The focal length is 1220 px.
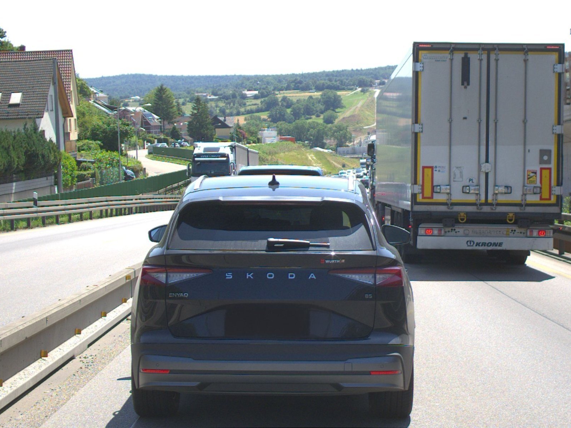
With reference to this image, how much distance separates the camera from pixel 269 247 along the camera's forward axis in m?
7.06

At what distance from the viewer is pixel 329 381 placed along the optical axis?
6.86 meters

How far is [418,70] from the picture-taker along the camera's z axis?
73.6 ft

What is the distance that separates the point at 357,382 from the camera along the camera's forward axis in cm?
693

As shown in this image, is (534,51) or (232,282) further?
(534,51)

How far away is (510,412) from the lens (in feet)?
27.9

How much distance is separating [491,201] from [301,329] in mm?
13905

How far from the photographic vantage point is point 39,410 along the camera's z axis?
27.8 feet

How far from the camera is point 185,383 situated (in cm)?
696

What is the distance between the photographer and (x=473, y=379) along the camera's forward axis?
9.89 m

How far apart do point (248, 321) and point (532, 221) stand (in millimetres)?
14676

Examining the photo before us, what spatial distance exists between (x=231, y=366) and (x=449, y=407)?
86.3 inches

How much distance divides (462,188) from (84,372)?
37.8ft

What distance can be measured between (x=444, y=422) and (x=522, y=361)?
3.07 meters

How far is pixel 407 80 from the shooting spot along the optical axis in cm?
2560

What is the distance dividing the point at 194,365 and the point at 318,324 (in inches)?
29.3

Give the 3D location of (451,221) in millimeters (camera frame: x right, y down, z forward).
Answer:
(2847, 126, 20974)

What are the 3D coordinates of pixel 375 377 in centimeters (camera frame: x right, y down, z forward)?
(51, 93, 700)

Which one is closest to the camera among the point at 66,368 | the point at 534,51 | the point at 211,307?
the point at 211,307

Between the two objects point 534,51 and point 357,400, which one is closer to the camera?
point 357,400

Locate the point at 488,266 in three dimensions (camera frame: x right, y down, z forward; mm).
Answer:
(3872, 993, 23268)

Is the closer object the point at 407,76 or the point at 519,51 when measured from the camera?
the point at 519,51

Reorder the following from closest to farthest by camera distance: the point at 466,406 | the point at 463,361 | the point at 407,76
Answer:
1. the point at 466,406
2. the point at 463,361
3. the point at 407,76
